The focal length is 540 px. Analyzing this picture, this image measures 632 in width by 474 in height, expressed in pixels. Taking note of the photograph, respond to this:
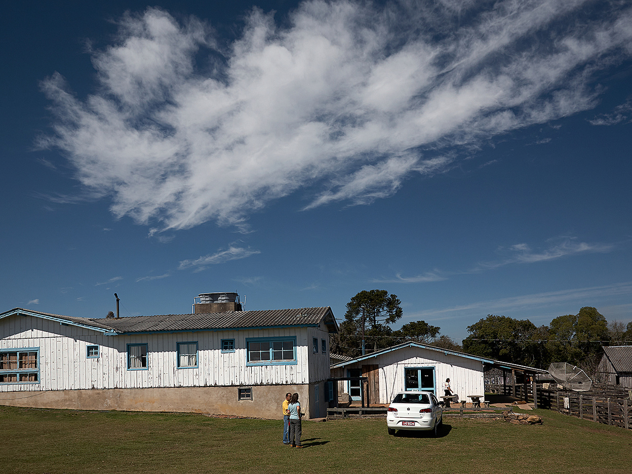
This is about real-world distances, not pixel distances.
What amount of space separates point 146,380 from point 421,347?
54.5ft

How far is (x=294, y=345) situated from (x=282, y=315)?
2.09m

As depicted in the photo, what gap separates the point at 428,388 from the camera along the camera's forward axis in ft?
112

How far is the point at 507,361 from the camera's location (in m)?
74.3

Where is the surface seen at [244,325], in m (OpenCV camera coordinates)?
(-3.81, 4.75, 29.09)

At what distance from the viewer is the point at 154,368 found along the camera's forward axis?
29757mm

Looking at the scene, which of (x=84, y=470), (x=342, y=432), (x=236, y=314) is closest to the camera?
(x=84, y=470)

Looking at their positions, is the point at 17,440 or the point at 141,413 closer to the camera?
the point at 17,440

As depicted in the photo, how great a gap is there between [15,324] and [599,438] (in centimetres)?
2949

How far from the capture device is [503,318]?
75.0 meters

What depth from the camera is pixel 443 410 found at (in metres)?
26.0

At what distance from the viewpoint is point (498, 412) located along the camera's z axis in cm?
2601

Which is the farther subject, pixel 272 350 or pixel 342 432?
pixel 272 350

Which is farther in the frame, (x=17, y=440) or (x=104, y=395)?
(x=104, y=395)

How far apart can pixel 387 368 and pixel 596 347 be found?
186 ft

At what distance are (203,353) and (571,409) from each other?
21.8 m

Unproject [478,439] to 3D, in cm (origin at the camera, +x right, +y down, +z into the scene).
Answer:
(607, 755, 2001)

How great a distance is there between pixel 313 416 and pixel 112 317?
1683 cm

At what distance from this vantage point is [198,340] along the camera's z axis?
29738 millimetres

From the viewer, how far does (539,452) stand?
1725 centimetres

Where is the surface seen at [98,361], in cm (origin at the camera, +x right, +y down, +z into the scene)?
(-1185, 684, 3002)

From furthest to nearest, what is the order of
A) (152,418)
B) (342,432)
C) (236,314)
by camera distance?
(236,314), (152,418), (342,432)

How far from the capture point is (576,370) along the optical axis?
44475 mm
